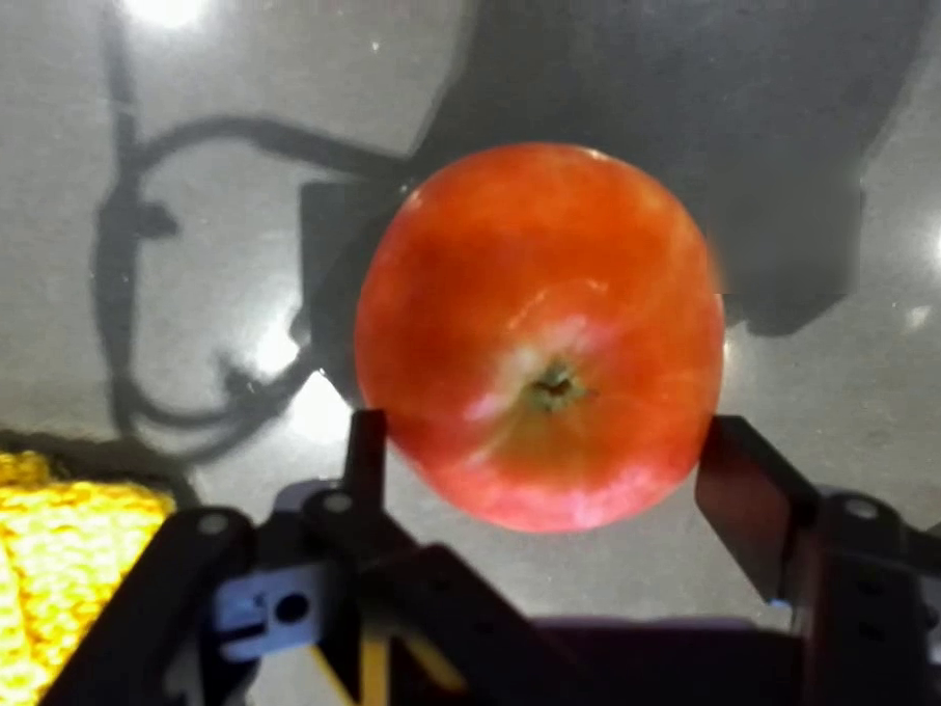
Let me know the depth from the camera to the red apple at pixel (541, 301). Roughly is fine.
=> Close to 5 inches.
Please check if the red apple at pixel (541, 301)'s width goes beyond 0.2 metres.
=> no
